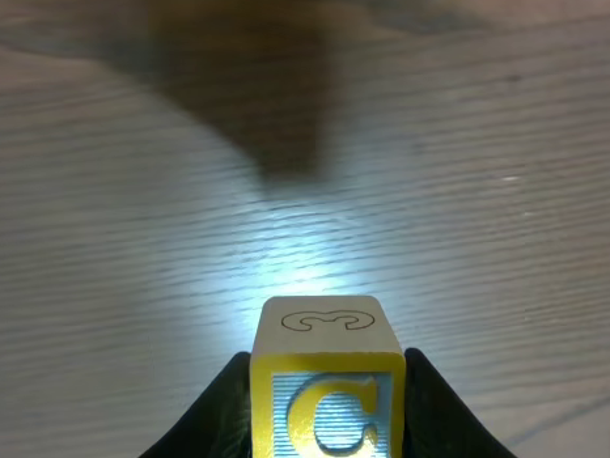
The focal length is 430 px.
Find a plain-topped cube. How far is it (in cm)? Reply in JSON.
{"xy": [329, 363], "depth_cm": 7.7}
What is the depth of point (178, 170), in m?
0.139
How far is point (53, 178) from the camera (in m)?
0.135
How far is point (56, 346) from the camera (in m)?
0.160
